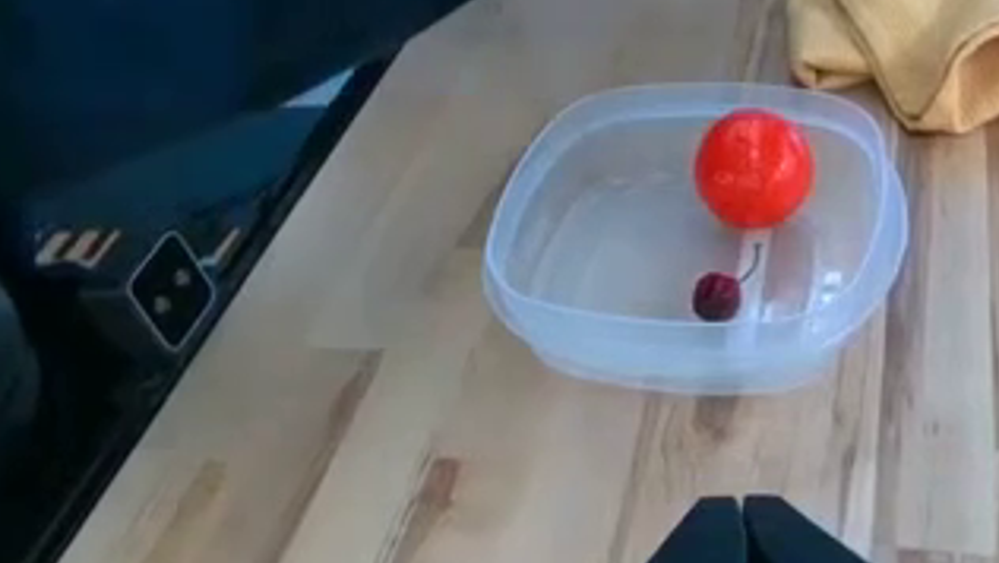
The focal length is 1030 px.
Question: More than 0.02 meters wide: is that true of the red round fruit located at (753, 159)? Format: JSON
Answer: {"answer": true}

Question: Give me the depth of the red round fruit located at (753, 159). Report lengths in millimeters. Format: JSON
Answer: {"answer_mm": 456}

